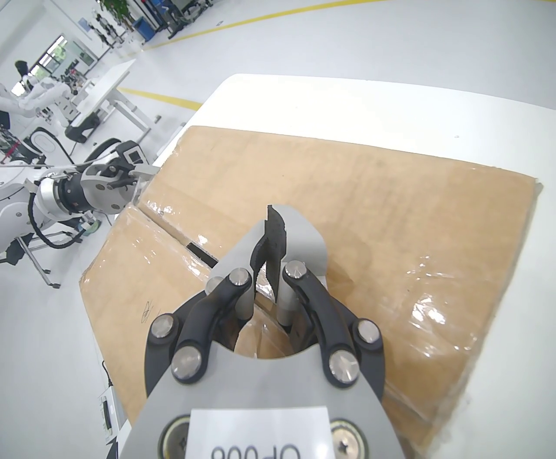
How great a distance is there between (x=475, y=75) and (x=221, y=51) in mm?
2394

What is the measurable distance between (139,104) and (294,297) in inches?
138.60

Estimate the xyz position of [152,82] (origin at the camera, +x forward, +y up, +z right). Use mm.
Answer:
(2846, 1960, -1696)

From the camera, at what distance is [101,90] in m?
1.507

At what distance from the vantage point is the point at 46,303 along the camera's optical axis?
1731mm

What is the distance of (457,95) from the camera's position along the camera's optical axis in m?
0.278

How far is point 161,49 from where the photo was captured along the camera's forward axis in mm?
3490

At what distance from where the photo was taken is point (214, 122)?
0.565 metres

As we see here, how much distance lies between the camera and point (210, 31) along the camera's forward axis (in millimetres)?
2742

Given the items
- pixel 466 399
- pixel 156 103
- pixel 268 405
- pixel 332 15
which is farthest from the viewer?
pixel 156 103

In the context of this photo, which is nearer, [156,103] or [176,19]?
[156,103]

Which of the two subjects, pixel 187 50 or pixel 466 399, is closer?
pixel 466 399

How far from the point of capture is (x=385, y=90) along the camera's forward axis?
1.128 feet

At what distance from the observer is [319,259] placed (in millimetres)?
95

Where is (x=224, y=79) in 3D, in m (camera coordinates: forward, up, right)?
(1.924, 1.333, -0.445)

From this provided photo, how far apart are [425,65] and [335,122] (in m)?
1.248

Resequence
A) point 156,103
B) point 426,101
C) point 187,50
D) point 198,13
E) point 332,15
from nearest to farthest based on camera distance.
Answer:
point 426,101 → point 332,15 → point 156,103 → point 187,50 → point 198,13

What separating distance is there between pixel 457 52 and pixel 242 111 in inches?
54.27

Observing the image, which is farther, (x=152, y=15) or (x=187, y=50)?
(x=152, y=15)

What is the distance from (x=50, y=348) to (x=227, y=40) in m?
3.478

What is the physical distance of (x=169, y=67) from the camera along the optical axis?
9.301ft

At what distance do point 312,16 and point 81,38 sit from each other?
5.575 metres

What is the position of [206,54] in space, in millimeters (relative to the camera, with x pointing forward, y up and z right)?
(2401, 1982, -771)
